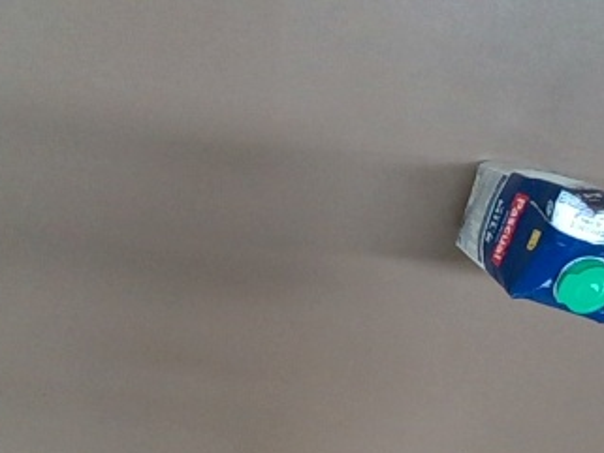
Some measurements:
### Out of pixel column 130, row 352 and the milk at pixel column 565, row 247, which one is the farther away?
pixel column 130, row 352

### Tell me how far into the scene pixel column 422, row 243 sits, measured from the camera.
roughly 60 cm

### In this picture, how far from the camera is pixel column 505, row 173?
roughly 49 cm

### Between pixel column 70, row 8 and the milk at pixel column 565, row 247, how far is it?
roughly 42 cm

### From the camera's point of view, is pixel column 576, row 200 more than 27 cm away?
yes

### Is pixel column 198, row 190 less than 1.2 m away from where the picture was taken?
yes

